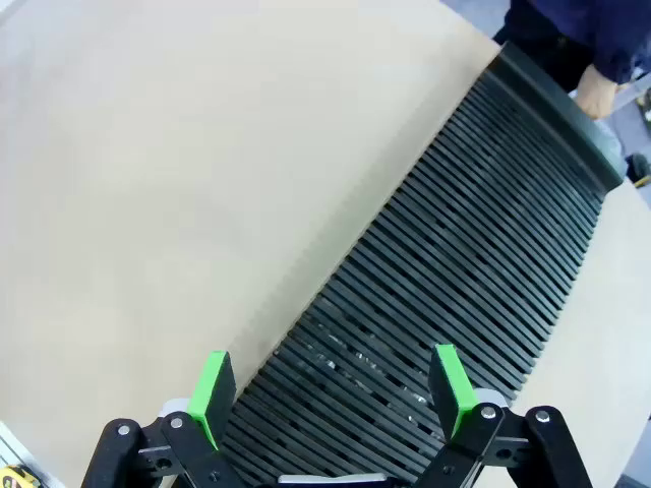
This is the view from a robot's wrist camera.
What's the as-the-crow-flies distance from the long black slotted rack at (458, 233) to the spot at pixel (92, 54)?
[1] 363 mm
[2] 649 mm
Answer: 1
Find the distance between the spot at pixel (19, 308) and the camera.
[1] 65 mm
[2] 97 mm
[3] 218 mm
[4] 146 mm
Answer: 3
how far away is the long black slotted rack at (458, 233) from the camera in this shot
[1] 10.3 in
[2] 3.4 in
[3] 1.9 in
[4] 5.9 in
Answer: 1
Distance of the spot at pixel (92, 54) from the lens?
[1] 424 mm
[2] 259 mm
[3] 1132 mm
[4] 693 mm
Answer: 2
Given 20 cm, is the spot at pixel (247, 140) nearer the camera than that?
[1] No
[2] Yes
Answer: 1
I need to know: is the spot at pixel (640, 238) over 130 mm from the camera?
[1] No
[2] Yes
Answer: 2
